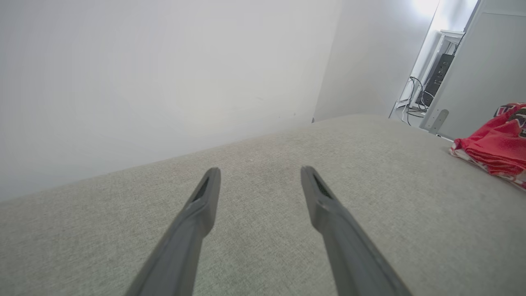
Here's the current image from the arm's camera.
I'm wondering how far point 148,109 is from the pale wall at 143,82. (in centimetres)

5.2 centimetres

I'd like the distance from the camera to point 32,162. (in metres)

0.301 metres

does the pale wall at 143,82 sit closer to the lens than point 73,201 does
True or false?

False

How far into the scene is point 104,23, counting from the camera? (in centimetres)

28.7 centimetres

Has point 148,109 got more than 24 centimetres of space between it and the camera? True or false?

True

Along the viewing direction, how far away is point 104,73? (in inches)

12.4 inches

